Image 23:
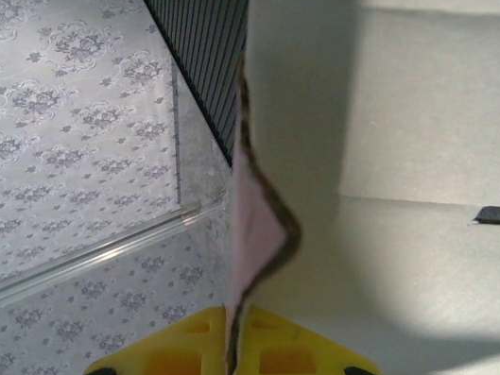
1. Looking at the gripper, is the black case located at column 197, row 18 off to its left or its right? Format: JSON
{"result": "left"}
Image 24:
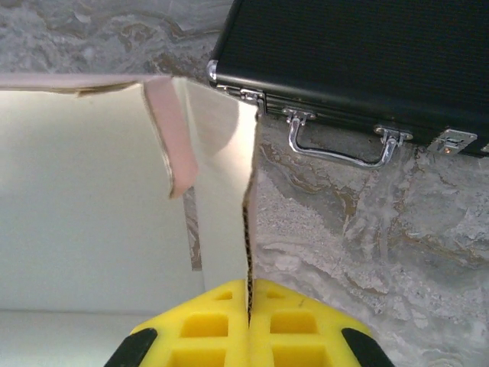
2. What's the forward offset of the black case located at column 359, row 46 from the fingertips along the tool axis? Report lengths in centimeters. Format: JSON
{"result_cm": 24.4}
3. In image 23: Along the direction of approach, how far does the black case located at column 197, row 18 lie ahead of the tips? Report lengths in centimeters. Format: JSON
{"result_cm": 10.7}
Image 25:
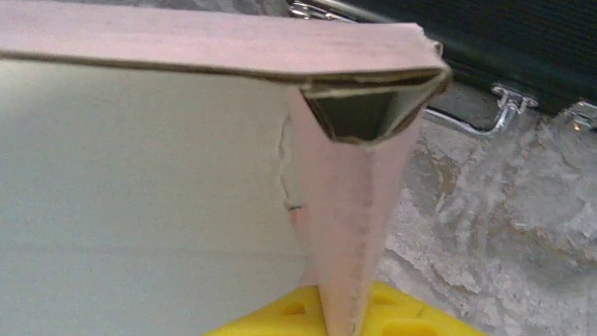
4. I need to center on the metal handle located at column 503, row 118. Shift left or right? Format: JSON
{"result": "right"}
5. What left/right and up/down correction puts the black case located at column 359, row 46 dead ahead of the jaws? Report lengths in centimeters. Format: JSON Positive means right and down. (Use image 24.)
{"right_cm": 10.9, "down_cm": -7.0}
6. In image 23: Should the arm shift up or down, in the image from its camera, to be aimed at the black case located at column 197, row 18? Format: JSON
{"result": "up"}
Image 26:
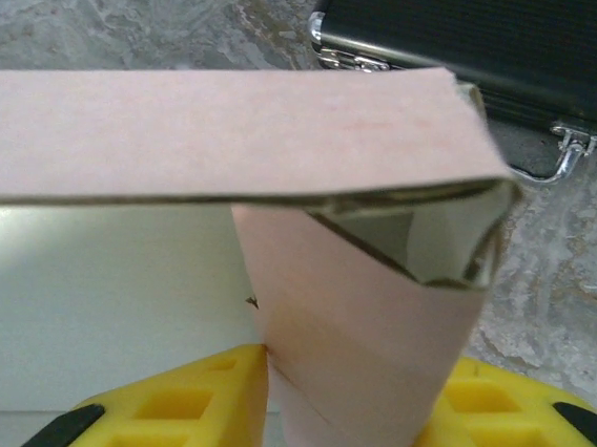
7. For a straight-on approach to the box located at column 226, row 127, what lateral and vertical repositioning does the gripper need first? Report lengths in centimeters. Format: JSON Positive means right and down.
{"right_cm": -1.5, "down_cm": -5.7}
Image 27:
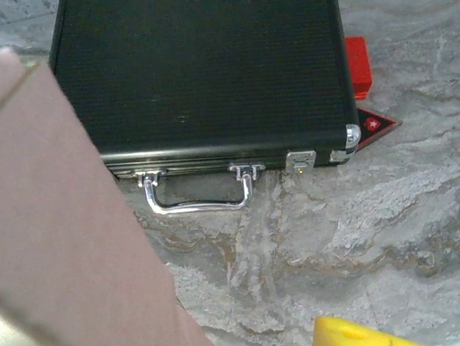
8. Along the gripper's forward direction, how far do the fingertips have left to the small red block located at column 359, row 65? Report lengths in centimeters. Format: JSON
{"result_cm": 32.1}
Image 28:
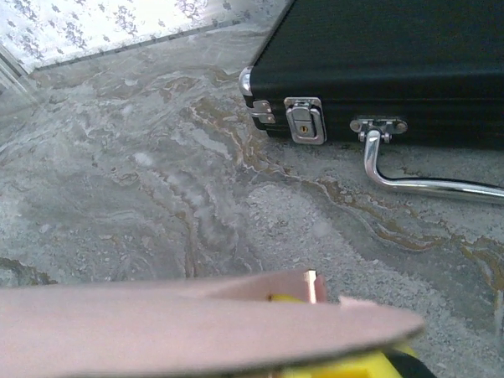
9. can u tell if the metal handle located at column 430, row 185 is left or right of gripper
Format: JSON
{"result": "right"}
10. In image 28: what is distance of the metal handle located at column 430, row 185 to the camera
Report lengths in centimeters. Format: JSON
{"result_cm": 19.8}
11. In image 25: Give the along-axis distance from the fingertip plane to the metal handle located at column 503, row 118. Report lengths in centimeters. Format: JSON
{"result_cm": 22.3}
